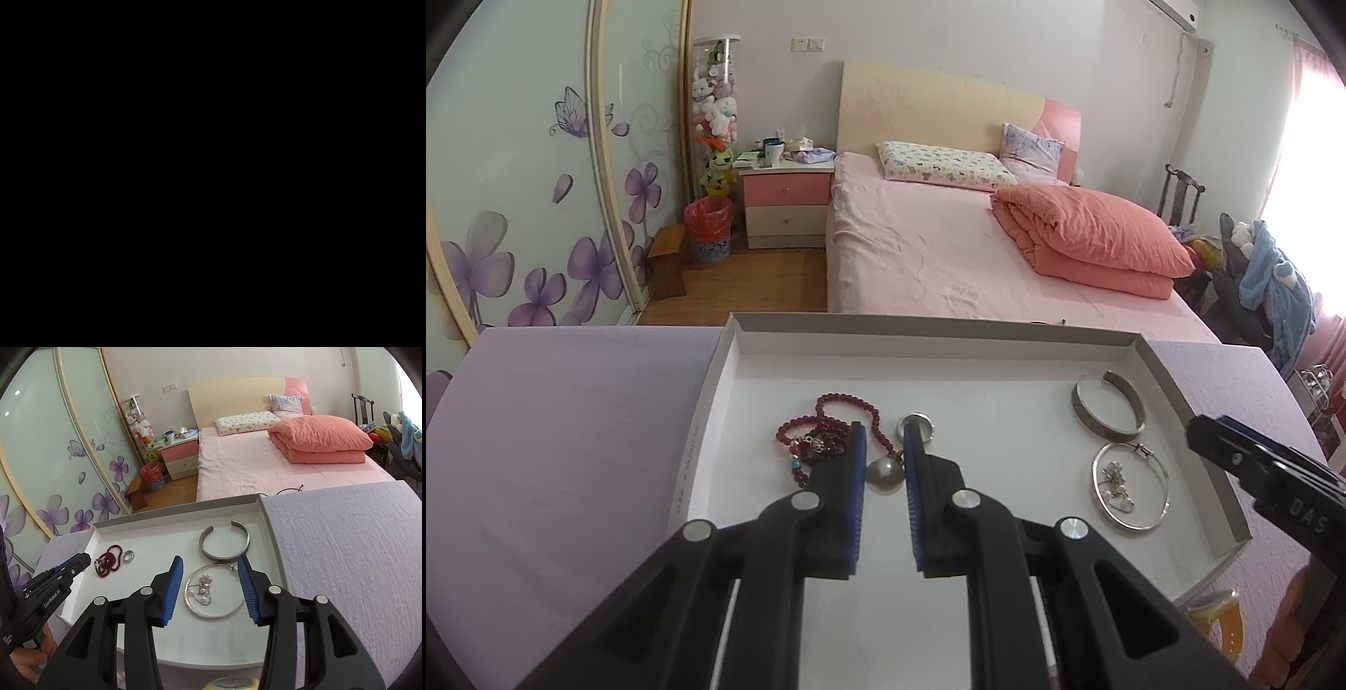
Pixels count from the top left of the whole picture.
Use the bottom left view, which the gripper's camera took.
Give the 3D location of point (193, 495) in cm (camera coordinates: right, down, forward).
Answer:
(-17.2, -23.0, 159.5)

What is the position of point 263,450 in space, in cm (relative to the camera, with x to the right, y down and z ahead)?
(38.6, -49.7, 106.8)

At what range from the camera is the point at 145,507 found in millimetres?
1671

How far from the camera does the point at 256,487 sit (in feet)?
2.563

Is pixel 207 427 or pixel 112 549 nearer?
pixel 112 549

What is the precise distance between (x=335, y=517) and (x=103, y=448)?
1.781 m

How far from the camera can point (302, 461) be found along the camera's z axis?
84.2 cm

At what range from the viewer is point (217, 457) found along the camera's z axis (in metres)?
1.110

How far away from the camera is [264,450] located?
105.4cm

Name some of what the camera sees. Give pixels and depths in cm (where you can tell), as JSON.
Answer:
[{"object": "silver ring", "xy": [128, 556]}, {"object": "purple cloth", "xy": [342, 558], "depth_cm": 15.2}, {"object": "pearl chain", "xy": [204, 589]}, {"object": "silver cuff", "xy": [201, 545], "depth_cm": 21.1}, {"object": "white tray", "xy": [179, 511], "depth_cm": 25.1}, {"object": "thin silver bangle", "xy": [213, 616]}]

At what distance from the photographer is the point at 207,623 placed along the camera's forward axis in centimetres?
14.4

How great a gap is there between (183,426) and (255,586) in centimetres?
208.2

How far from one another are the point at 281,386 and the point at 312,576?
214.0cm

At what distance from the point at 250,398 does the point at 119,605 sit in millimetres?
2067

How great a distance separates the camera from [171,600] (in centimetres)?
8.2

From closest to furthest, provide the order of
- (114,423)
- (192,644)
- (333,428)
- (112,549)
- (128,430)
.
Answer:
(192,644) < (112,549) < (333,428) < (114,423) < (128,430)

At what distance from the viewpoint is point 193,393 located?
4.723 feet

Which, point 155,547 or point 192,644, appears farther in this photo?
point 155,547
